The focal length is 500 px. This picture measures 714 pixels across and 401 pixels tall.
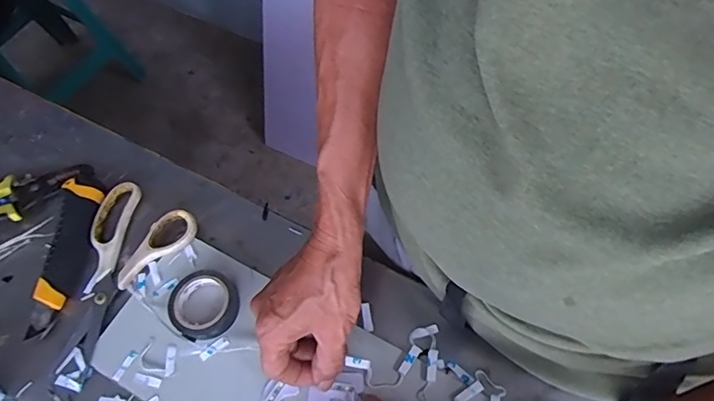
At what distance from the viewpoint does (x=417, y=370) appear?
42.3cm

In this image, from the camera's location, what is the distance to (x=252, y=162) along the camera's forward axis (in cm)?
144.9

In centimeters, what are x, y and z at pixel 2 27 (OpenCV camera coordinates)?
(-104.3, -50.8, 149.0)

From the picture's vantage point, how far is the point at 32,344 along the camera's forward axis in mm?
464

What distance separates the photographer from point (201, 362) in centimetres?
44.0

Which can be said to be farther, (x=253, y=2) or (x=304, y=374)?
(x=253, y=2)

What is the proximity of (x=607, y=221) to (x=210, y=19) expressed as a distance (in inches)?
65.43

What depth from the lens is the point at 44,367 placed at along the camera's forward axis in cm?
45.3

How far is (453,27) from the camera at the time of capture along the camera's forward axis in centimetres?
25.0

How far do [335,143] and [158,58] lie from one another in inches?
58.24

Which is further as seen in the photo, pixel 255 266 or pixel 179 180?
pixel 179 180

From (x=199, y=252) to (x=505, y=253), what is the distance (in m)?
0.327

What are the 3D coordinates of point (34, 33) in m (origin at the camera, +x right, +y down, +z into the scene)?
(-1.014, -0.526, 1.594)

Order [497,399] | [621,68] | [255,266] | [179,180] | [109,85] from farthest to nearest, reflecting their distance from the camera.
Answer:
[109,85] → [179,180] → [255,266] → [497,399] → [621,68]

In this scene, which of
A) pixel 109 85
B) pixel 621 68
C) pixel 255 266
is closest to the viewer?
pixel 621 68

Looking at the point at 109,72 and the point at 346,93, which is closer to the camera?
the point at 346,93

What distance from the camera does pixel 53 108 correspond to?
23.64 inches

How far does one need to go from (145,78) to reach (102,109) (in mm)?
170

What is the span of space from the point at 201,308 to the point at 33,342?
0.506 ft

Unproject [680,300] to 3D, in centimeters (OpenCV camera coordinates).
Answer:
(15.3, 4.7, 23.4)

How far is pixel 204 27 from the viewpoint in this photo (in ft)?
5.422

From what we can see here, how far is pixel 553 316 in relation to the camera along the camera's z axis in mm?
265

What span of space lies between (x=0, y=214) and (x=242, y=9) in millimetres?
1265
